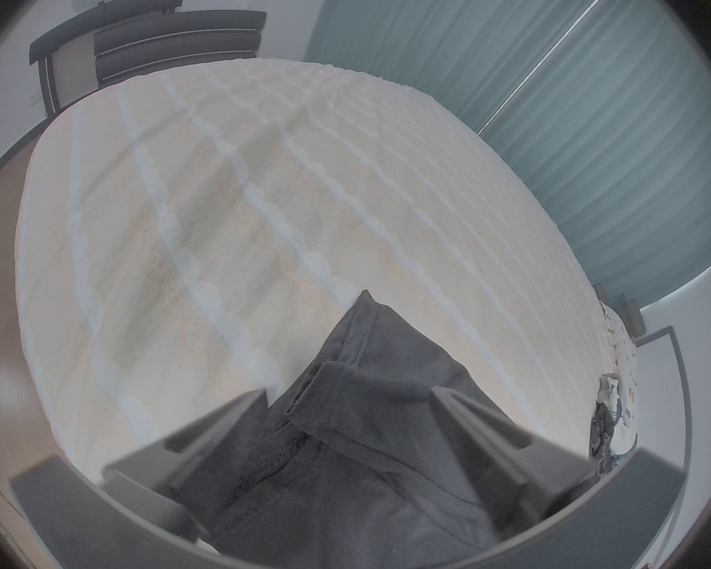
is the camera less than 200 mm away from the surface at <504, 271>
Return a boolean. False
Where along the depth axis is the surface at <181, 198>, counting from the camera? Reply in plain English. Looks like 119 mm.
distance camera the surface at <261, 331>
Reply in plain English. 122 mm or so.
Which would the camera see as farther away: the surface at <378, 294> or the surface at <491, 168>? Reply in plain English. Probably the surface at <491, 168>.
